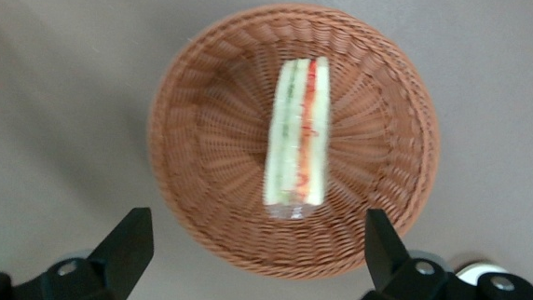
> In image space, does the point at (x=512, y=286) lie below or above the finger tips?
below
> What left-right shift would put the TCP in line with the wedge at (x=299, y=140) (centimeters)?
right: 2.3cm
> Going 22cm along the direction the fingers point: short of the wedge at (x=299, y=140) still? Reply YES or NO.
NO
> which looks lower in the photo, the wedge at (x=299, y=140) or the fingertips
the fingertips
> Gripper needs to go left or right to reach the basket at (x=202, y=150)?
left
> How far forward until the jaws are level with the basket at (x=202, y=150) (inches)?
9.7in
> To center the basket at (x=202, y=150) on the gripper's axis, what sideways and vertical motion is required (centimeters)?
left: 8.5cm, then down: 4.9cm
